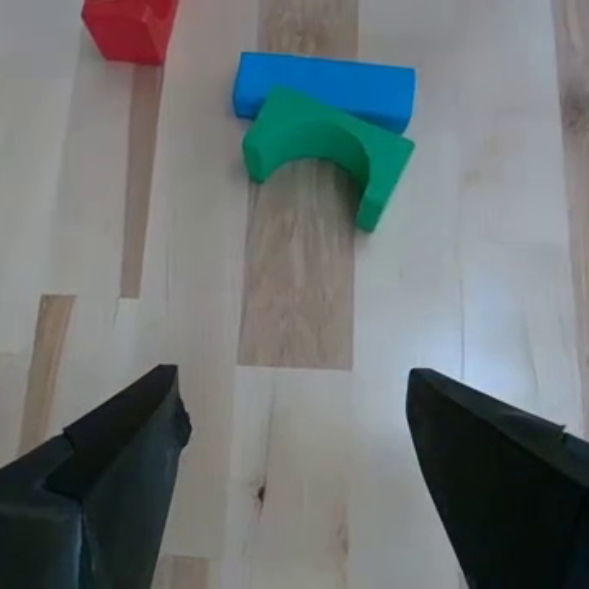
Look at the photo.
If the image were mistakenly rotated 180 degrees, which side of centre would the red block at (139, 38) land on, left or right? right
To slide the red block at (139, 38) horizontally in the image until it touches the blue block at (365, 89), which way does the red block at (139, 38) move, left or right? right
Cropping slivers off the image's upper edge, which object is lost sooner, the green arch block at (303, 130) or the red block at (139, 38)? the red block
